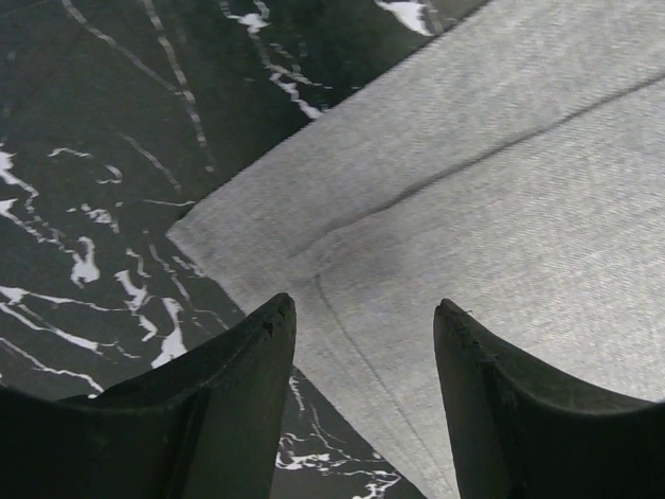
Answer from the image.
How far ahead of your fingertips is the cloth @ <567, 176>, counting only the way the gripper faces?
38 mm more.
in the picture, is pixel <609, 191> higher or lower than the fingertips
In the picture, pixel <609, 191> appears higher than the fingertips.
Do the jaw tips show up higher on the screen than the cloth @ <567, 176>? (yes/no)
No.
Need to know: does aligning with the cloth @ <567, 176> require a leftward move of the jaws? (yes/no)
no
